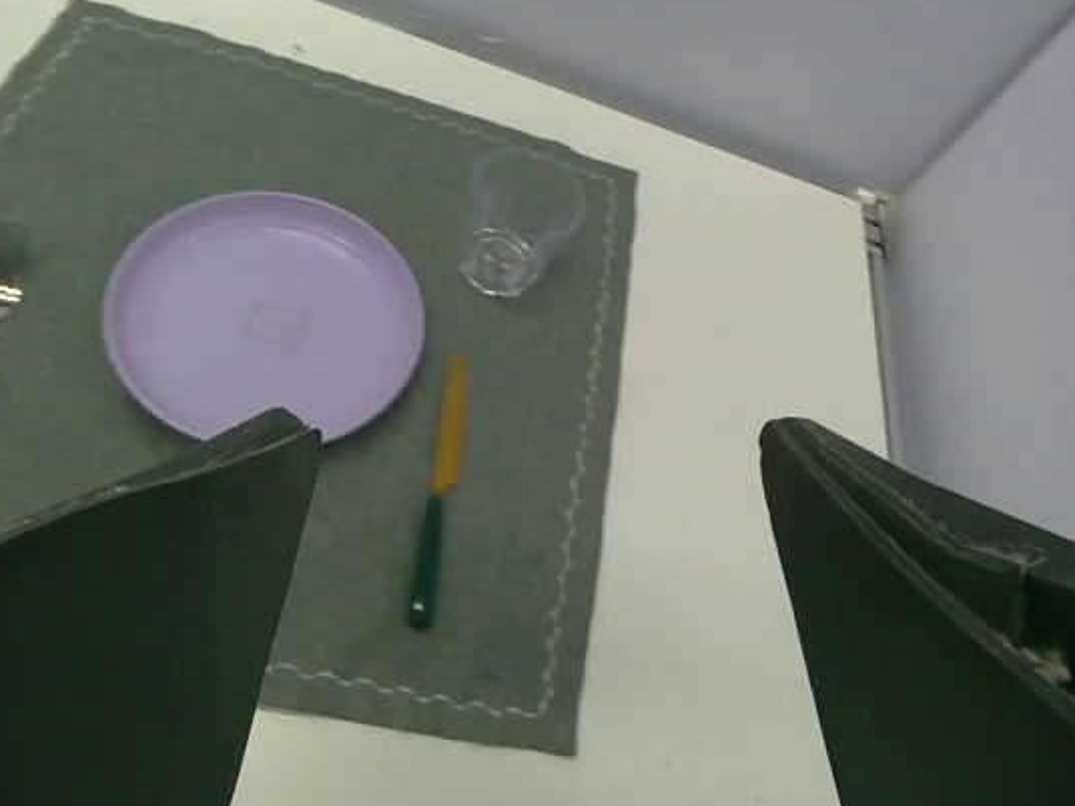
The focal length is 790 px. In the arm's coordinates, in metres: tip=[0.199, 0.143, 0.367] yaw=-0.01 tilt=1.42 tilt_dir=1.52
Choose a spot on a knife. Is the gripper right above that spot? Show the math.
Knife: at (436, 496)
Spot straight below the gripper: (343, 680)
Offset right in the picture ≈ 0.043 m
Offset up in the picture ≈ 0.112 m
Picture right, in the arm's axes = (cos(yaw), sin(yaw)) = (cos(-0.01), sin(-0.01)) = (1.000, -0.010)
Picture up, in the arm's axes = (-sin(yaw), cos(yaw)) = (0.010, 1.000)
Move = offset right × picture right + offset up × picture up = 0.043 × (1.000, -0.010) + 0.112 × (0.010, 1.000) = (0.044, 0.112) m
New position = tip + move = (0.199, 0.143) + (0.044, 0.112) = (0.243, 0.255) m
Distance to move = √(0.044² + 0.112²) = 0.120 m
Lined up (within 0.02 m)? 0.120 ≥ 0.02, so no
